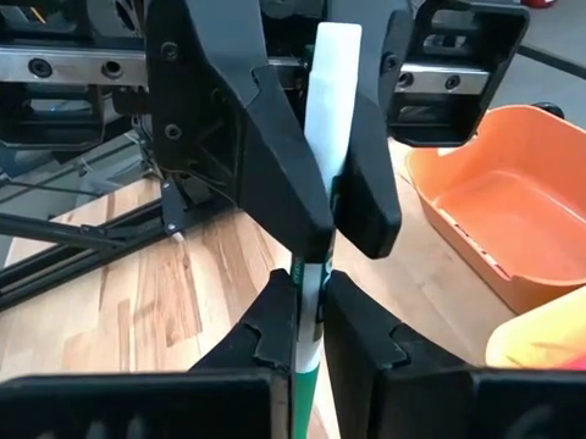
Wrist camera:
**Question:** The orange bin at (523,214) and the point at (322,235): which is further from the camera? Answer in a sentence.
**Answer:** The orange bin at (523,214) is the more distant one.

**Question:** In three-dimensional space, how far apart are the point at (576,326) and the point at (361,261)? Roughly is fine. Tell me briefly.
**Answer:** Looks like 196 mm.

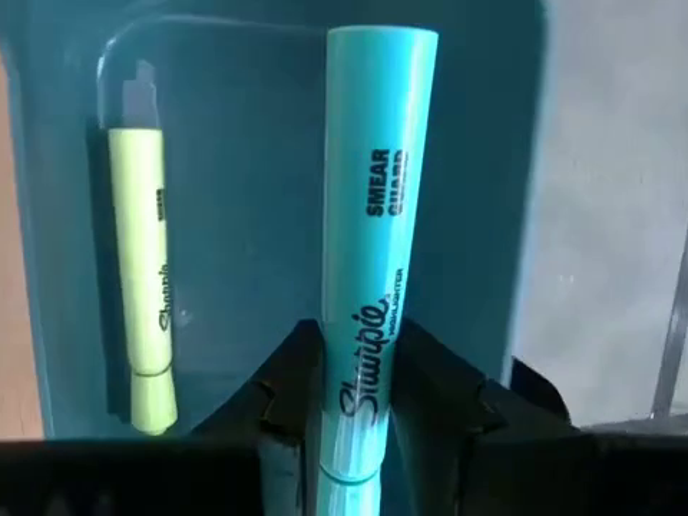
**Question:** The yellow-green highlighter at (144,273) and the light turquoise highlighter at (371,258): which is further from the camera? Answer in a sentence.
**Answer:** The yellow-green highlighter is the more distant one.

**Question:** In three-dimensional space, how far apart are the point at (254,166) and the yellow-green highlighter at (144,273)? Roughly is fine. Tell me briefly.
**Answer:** Looks like 59 mm.

